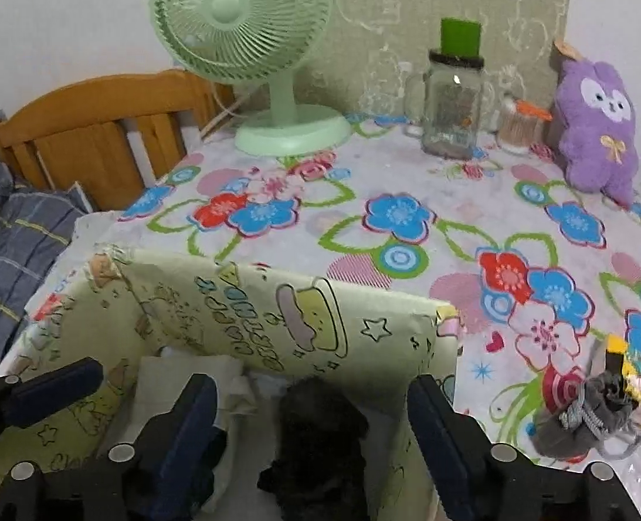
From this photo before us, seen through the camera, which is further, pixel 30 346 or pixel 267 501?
pixel 267 501

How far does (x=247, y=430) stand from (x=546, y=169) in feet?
1.64

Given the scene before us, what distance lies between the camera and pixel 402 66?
51.1cm

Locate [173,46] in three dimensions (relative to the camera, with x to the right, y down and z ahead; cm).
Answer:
(-17.5, -26.7, 36.0)

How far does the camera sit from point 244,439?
0.19 metres

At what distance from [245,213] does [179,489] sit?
0.32m

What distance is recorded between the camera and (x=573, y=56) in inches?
14.79

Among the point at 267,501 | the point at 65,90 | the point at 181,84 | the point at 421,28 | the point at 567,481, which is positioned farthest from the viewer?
the point at 65,90

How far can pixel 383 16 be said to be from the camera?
0.46 metres

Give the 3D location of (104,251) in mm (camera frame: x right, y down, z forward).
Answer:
(-125, -7, 184)

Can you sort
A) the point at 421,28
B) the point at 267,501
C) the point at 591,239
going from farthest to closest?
1. the point at 421,28
2. the point at 591,239
3. the point at 267,501

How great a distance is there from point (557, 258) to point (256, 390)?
0.30 meters

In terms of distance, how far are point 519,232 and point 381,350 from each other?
0.828 ft

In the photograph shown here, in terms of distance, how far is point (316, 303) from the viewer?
0.524 feet

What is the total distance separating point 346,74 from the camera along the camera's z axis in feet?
1.79

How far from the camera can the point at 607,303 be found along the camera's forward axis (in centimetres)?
25.5

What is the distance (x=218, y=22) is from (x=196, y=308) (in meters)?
0.31

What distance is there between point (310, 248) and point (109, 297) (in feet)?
0.60

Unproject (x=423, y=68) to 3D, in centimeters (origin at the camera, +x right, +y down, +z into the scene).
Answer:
(16.4, -30.8, 50.2)

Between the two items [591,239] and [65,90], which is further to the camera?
[65,90]

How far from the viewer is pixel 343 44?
1.673 feet

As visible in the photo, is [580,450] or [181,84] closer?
[580,450]

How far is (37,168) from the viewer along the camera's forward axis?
0.84 metres
